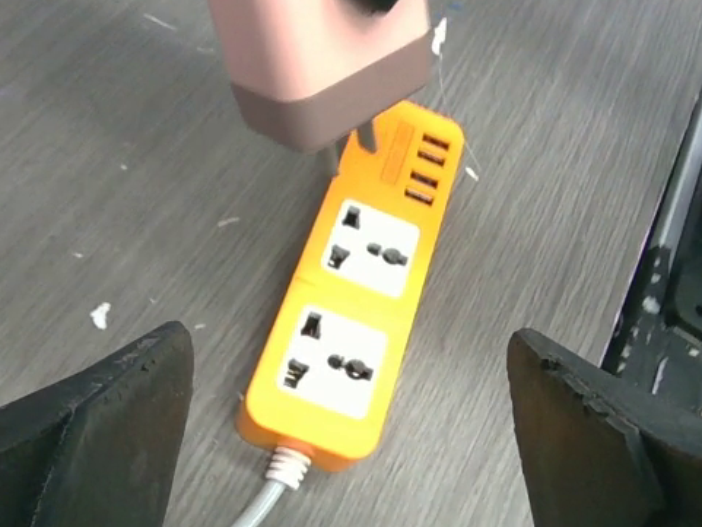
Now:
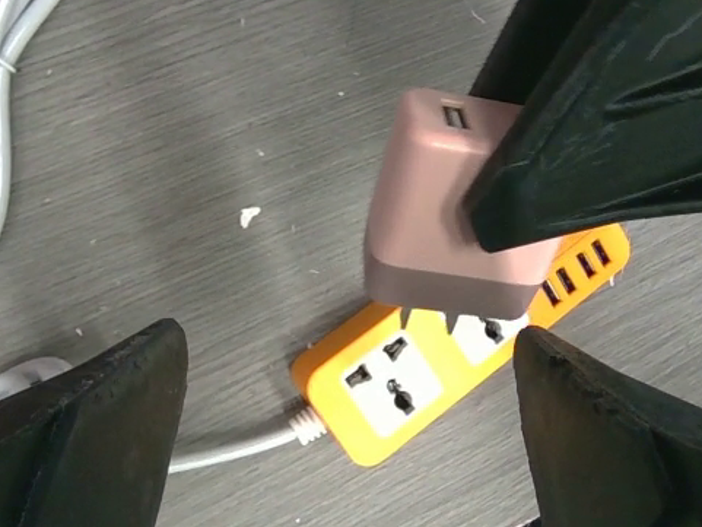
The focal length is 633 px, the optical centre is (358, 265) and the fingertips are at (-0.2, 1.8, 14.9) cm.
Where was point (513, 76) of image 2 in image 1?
out of view
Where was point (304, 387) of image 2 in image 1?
[251, 421]
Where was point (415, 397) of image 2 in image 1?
[365, 360]
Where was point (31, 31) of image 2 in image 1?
out of view
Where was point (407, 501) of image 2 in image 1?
[447, 485]
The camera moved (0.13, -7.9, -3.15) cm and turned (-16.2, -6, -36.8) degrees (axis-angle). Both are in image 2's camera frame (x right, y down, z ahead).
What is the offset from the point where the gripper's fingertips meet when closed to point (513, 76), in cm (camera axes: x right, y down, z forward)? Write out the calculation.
Same point in image 1: out of view, so can't triangulate
Depth by eye ≈ 14.1 cm
Right of the camera = (x − centre x) × depth / focal length = (513 − 358) × 14.1 / 633 = 3.5 cm
Down from the camera = (y − centre y) × depth / focal length = (76 − 265) × 14.1 / 633 = -4.2 cm
Offset = (right, down, depth) − fingertips = (3.5, -4.2, 14.1) − (-0.2, 1.8, 14.9) = (3.7, -6.0, -0.8) cm
Between the fingers? no
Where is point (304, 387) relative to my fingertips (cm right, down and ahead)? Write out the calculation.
Same point in image 1: (251, 421)
Lens distortion: small
With the camera's turn undone = (251, 421) rotated by (16.2, 6, 36.8) degrees = (301, 178)
Shift in y = 178 − 387 = -209 px
Pixels from centre = 178 − 265 = -87 px
Depth = (focal length × move down − pixels from centre × move ahead) / shift = (633 × (-7.9) − (-87) × (-3.15)) / (-209) = (-5000.7 − 274.05) / (-209) = -5274.75 / (-209) = 25.2 cm
Right of the camera = (x − centre x) × depth / focal length = (304 − 358) × 25.2 / 633 = -2.1 cm
Down from the camera = (y − centre y) × depth / focal length = (387 − 265) × 25.2 / 633 = 4.9 cm
Offset = (right, down, depth) − fingertips = (-2.1, 4.9, 25.2) − (-0.2, 1.8, 14.9) = (-1.9, 3.1, 10.3) cm
Between the fingers? no
